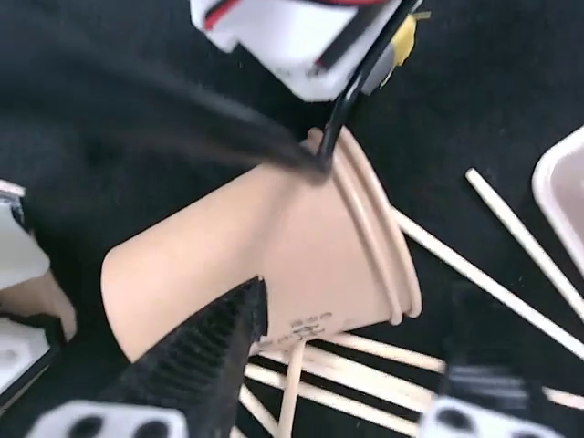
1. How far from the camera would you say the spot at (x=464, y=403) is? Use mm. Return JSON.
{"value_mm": 79}
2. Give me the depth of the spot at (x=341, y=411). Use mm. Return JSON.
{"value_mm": 201}
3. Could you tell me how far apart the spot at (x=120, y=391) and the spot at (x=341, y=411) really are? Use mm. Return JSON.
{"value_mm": 147}
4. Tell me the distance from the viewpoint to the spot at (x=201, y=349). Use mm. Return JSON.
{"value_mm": 96}
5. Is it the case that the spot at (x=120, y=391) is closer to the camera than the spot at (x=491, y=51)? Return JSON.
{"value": true}
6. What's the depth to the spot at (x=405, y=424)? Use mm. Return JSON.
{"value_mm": 204}
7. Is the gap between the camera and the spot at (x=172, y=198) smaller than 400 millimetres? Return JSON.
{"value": true}
